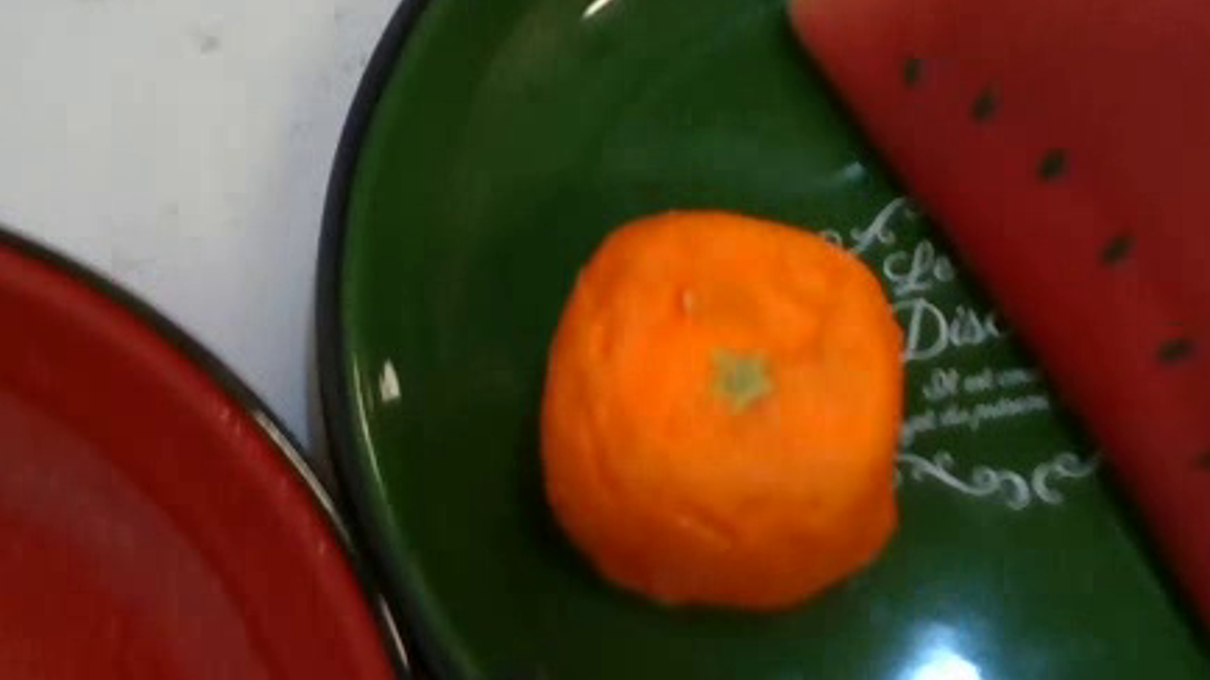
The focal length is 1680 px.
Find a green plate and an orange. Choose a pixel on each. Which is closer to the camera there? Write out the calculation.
Green plate: at (522, 57), depth ≈ 31.5 cm
Orange: at (720, 408), depth ≈ 25.5 cm
Comparison: 25.5 < 31.5
Closer: orange
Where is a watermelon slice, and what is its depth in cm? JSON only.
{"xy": [1161, 221], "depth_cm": 28.5}
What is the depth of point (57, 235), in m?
0.316
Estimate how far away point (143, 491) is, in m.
0.282
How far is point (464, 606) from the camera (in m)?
0.271
